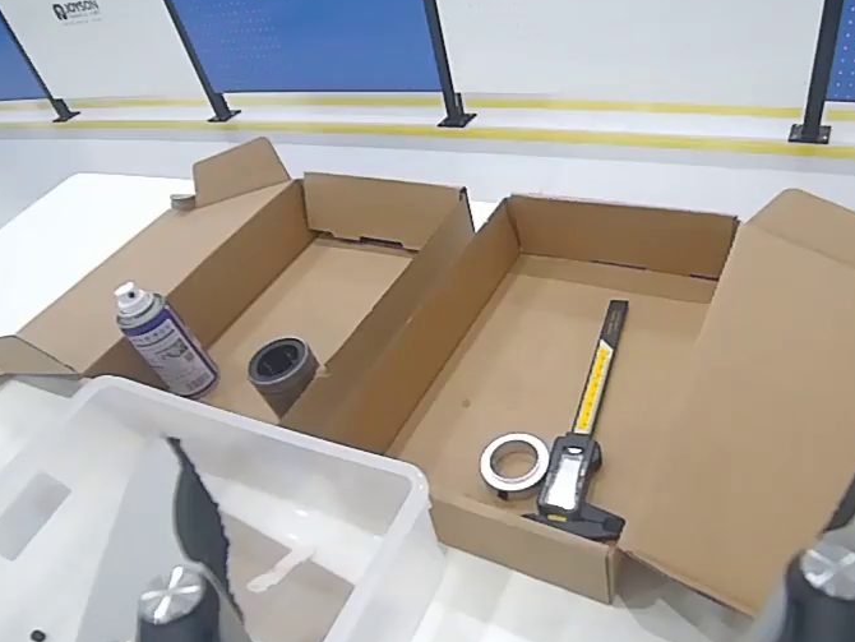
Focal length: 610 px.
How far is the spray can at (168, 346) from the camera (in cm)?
51.5
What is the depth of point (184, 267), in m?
0.604
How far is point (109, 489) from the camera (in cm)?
46.4
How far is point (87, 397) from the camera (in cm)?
43.8
